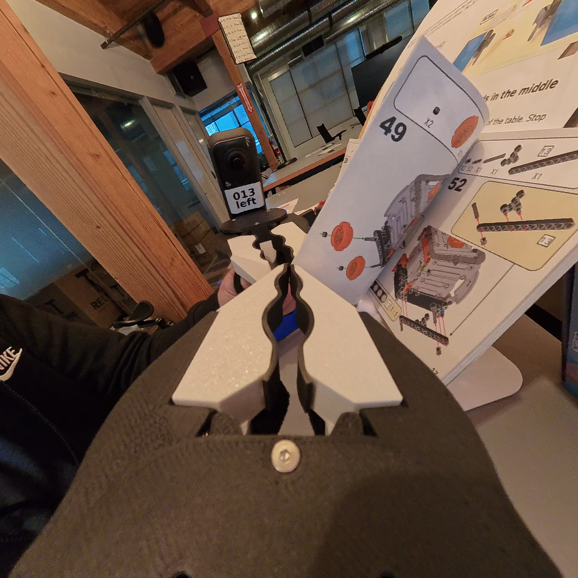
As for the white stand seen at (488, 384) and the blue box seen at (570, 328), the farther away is the white stand.
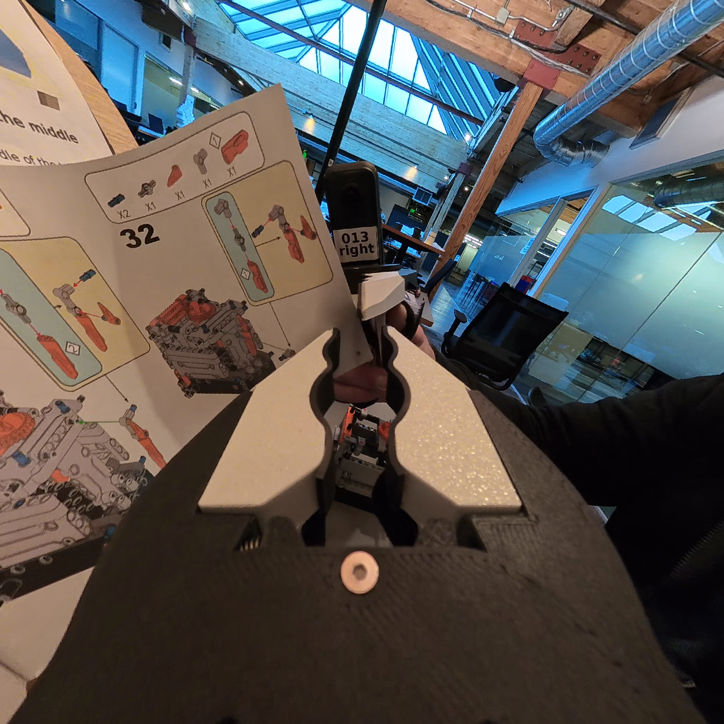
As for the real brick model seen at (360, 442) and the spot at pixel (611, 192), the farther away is the spot at pixel (611, 192).
